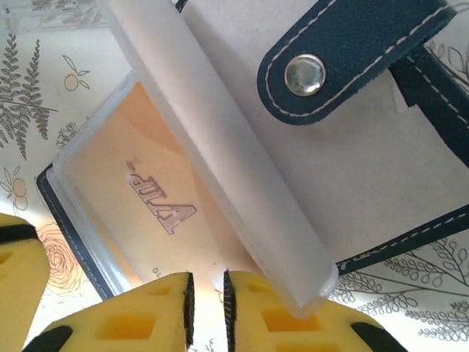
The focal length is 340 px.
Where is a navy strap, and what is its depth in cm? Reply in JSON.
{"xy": [366, 22], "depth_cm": 7.0}
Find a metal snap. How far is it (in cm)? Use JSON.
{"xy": [304, 71], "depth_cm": 7.8}
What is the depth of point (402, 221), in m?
0.09
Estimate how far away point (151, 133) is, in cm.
12.1
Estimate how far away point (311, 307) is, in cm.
7.0
